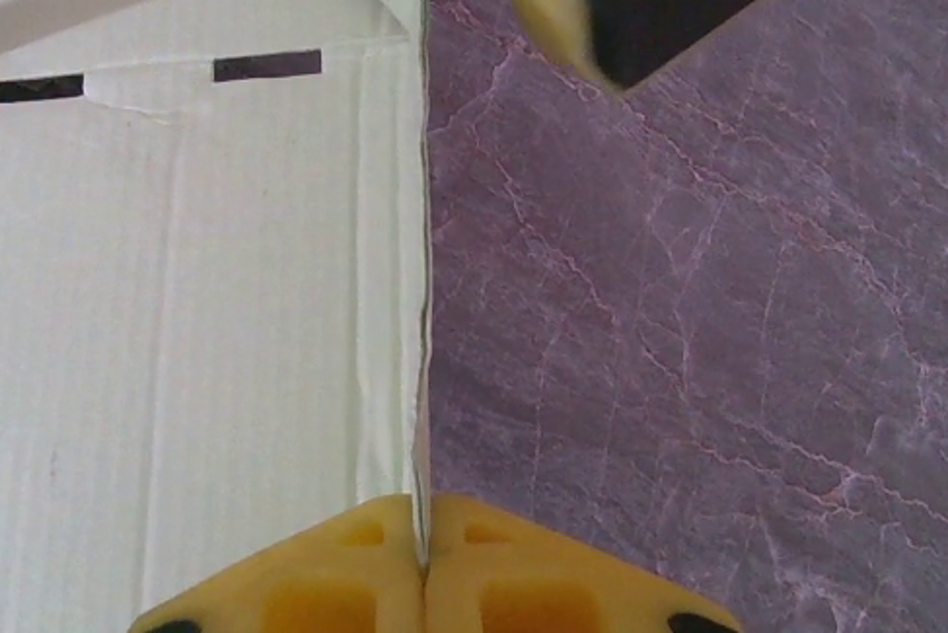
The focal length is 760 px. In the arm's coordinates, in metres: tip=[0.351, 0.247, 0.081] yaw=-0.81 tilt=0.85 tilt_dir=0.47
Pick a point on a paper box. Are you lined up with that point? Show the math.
Paper box: at (131, 353)
Where the gripper would land if lowered vertically: (331, 527)
Gap right in the picture ≈ -0.040 m
Gap up in the picture ≈ 0.028 m
Picture right, in the arm's axes = (cos(yaw), sin(yaw)) = (cos(-0.81), sin(-0.81)) = (0.689, -0.724)
Picture up, in the arm's axes = (-sin(yaw), cos(yaw)) = (0.724, 0.689)
Move = gap right · picture right + gap up · picture up = -0.040 · (0.689, -0.724) + 0.028 · (0.724, 0.689) = (-0.007, 0.048) m
Goal = tip + move = (0.351, 0.247) + (-0.007, 0.048) = (0.344, 0.295) m
Length of the move = √((-0.007)² + 0.048²) = 0.049 m
Lined up (within 0.02 m)? 0.049 ≥ 0.02, so no
